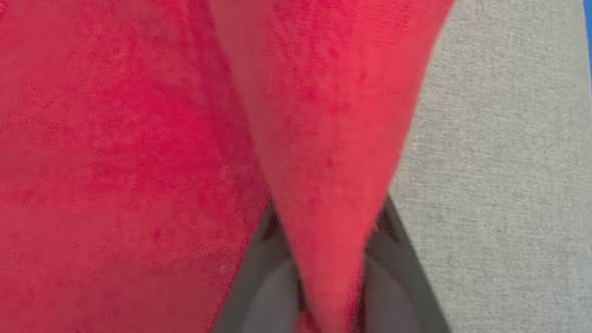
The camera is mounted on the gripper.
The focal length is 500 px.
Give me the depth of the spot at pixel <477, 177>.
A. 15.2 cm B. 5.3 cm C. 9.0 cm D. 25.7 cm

D

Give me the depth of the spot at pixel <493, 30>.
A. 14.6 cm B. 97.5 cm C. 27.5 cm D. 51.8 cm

C

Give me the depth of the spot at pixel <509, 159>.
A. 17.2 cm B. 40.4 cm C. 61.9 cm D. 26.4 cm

D

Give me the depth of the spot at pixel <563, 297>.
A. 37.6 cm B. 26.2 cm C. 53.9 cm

B

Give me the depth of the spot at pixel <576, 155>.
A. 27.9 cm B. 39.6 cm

A

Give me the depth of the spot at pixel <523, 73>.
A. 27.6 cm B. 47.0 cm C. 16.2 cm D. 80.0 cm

A

